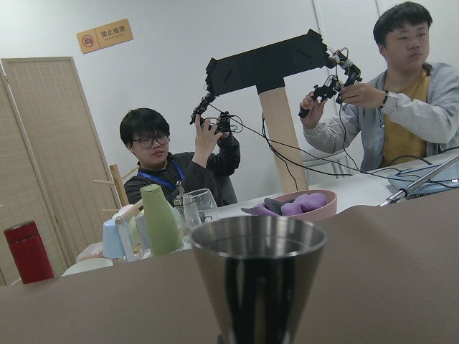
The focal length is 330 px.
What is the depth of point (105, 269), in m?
0.681
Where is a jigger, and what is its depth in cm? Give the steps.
Location: (258, 280)
Endpoints: (203, 279), (313, 279)
Apparent span = 313 - 203 = 110 px
Real span: about 4.6 cm
Distance = focal length * real span / apparent span = 330 * 4.6 / 110 = 13.8 cm
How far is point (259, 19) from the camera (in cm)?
237.5
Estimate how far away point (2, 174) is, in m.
1.639
